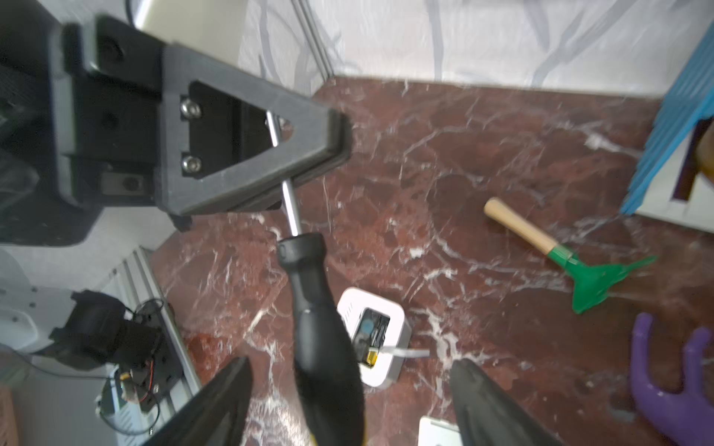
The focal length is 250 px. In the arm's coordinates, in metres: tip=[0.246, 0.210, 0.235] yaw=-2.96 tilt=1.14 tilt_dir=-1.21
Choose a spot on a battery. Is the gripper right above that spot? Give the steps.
Battery: at (375, 335)
Where the gripper would land: (350, 367)
Offset right in the image ≈ -0.044 m, after correcting for the viewing angle (in raw pixels, the point is right of the landing spot)
Offset up in the image ≈ 0.064 m
Image right, in the arm's axes = (cos(yaw), sin(yaw)) = (cos(-2.96), sin(-2.96)) = (-0.984, -0.181)
Image up, in the arm's axes = (-sin(yaw), cos(yaw)) = (0.181, -0.984)
Move = offset right * image right + offset up * image up = -0.044 * (-0.984, -0.181) + 0.064 * (0.181, -0.984) = (0.055, -0.055) m
Target = tip + move = (0.246, 0.210) + (0.055, -0.055) = (0.301, 0.155) m
Length of the move = sqrt(0.055^2 + (-0.055)^2) = 0.078 m
Lined up (within 0.02 m)? 0.078 >= 0.02, so no
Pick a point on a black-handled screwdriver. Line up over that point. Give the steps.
Black-handled screwdriver: at (308, 293)
Where the gripper would land: (350, 367)
Offset right in the image ≈ -0.008 m
Offset up in the image ≈ 0.021 m
Image right, in the arm's axes = (cos(yaw), sin(yaw)) = (cos(-2.96), sin(-2.96)) = (-0.984, -0.181)
Image up, in the arm's axes = (-sin(yaw), cos(yaw)) = (0.181, -0.984)
Move = offset right * image right + offset up * image up = -0.008 * (-0.984, -0.181) + 0.021 * (0.181, -0.984) = (0.012, -0.019) m
Target = tip + move = (0.246, 0.210) + (0.012, -0.019) = (0.258, 0.191) m
Length of the move = sqrt(0.012^2 + (-0.019)^2) = 0.022 m
Lined up already (within 0.02 m)? 0.022 >= 0.02, so no
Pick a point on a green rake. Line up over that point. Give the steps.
Green rake: at (579, 278)
Where the gripper would land: (350, 367)
Offset right in the image ≈ 0.183 m
Offset up in the image ≈ 0.106 m
Image right, in the arm's axes = (cos(yaw), sin(yaw)) = (cos(-2.96), sin(-2.96)) = (-0.984, -0.181)
Image up, in the arm's axes = (-sin(yaw), cos(yaw)) = (0.181, -0.984)
Move = offset right * image right + offset up * image up = 0.183 * (-0.984, -0.181) + 0.106 * (0.181, -0.984) = (-0.161, -0.137) m
Target = tip + move = (0.246, 0.210) + (-0.161, -0.137) = (0.085, 0.073) m
Length of the move = sqrt((-0.161)^2 + (-0.137)^2) = 0.211 m
Lined up already (within 0.02 m)? 0.211 >= 0.02, so no
